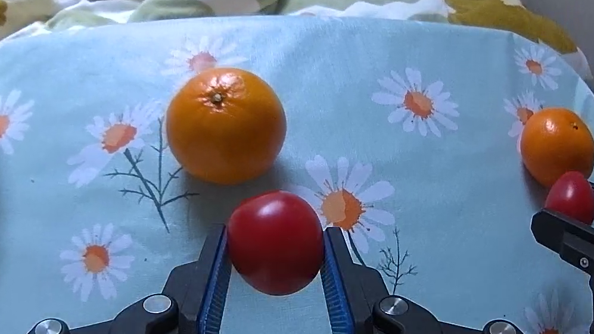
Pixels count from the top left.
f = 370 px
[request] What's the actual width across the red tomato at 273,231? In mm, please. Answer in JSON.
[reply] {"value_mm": 29}
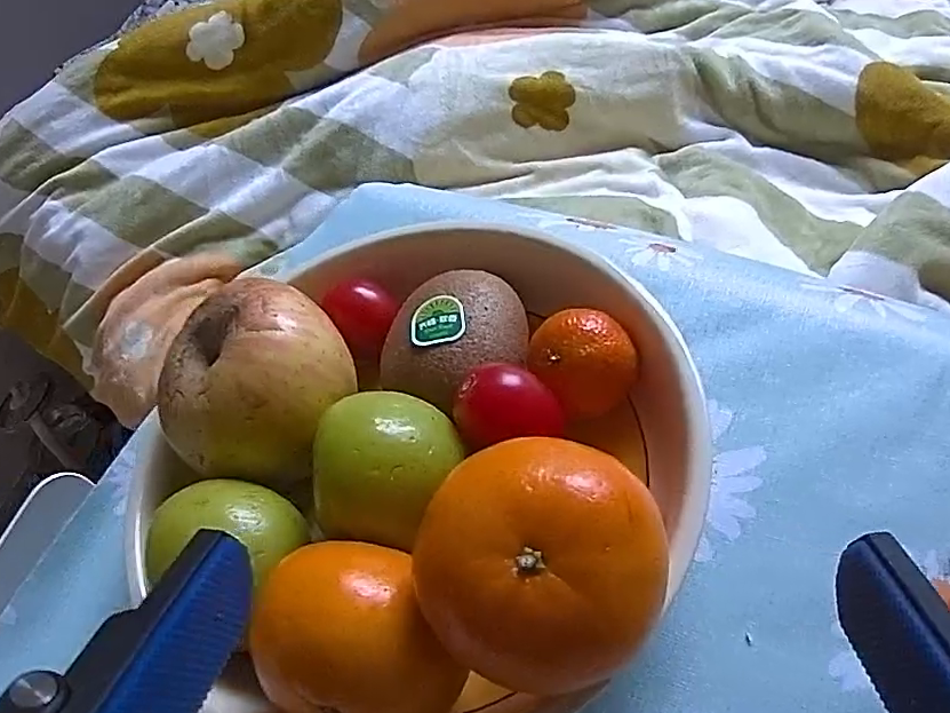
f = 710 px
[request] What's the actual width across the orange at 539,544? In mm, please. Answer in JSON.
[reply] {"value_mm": 56}
